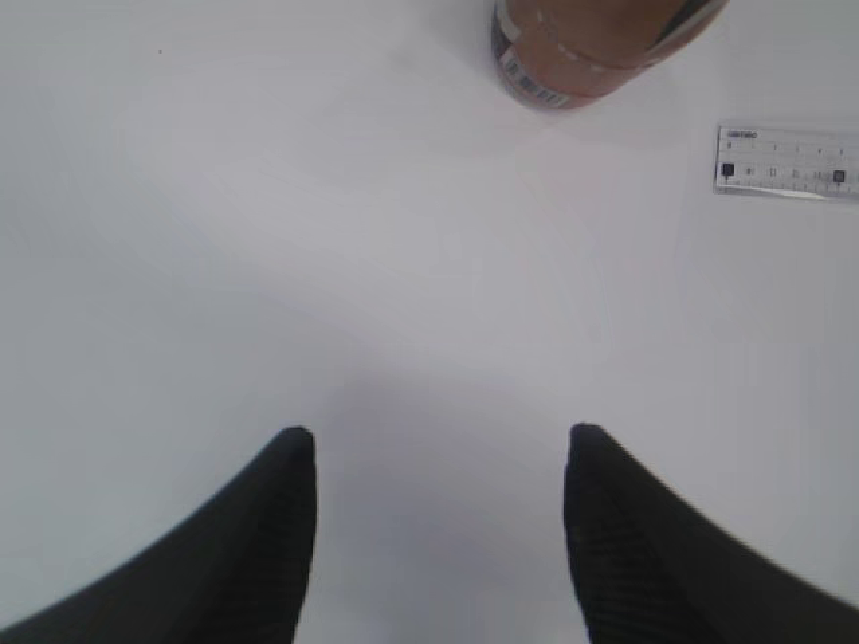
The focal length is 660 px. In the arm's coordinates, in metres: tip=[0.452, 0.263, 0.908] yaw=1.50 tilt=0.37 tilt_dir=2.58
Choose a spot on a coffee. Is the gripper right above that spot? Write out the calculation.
Coffee: at (592, 47)
Going straight down, the gripper lands at: (373, 367)
Error right in the image ≈ 0.059 m
Error up in the image ≈ 0.102 m
Image right, in the arm's axes = (cos(yaw), sin(yaw)) = (cos(1.50), sin(1.50)) = (0.071, 0.997)
Image up, in the arm's axes = (-sin(yaw), cos(yaw)) = (-0.997, 0.071)
Move = error right × image right + error up × image up = 0.059 × (0.071, 0.997) + 0.102 × (-0.997, 0.071) = (-0.098, 0.066) m
Goal = tip + move = (0.452, 0.263) + (-0.098, 0.066) = (0.354, 0.329) m
Length of the move = √((-0.098)² + 0.066²) = 0.118 m
Lined up (within 0.02 m)? 0.118 ≥ 0.02, so no
